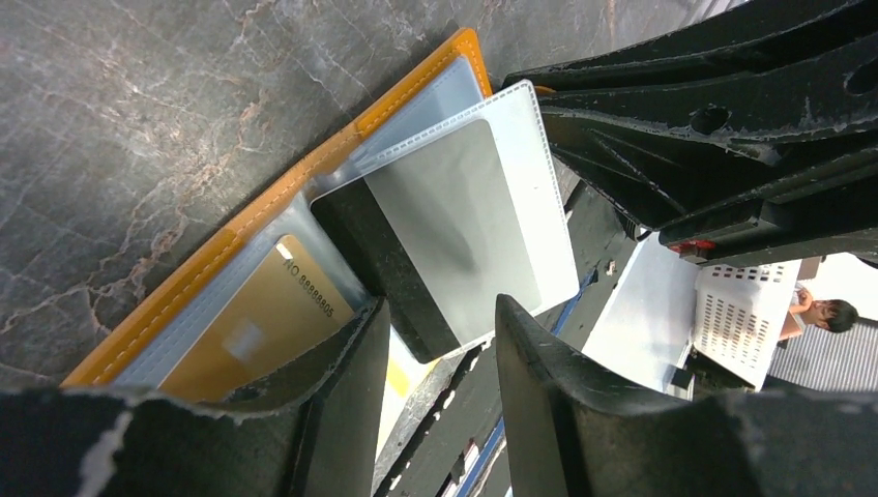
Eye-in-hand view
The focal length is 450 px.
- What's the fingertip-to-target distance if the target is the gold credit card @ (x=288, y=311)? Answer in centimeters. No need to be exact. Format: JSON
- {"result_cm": 5}
